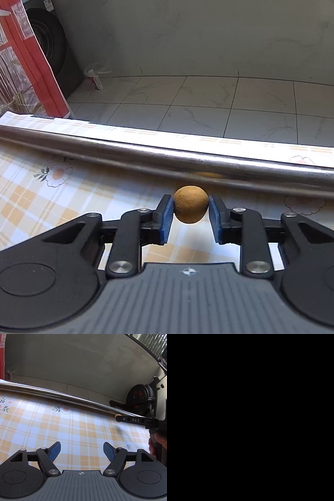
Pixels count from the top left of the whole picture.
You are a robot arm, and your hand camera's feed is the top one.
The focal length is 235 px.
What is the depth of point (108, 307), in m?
0.041
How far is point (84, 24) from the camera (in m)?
1.243
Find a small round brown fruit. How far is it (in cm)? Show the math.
Position in the image: (190, 207)
Endpoints: (190, 185), (192, 223)
Size in the image = √((192 − 190)² + (223 − 185)²) = 38 px
Real size ≈ 2.2 cm
Depth = focal length × real size ÷ size in the image = 235 × 2.2 ÷ 38 = 13.6 cm
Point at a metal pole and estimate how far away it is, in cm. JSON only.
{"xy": [190, 162], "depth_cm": 20.3}
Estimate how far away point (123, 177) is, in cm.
23.4
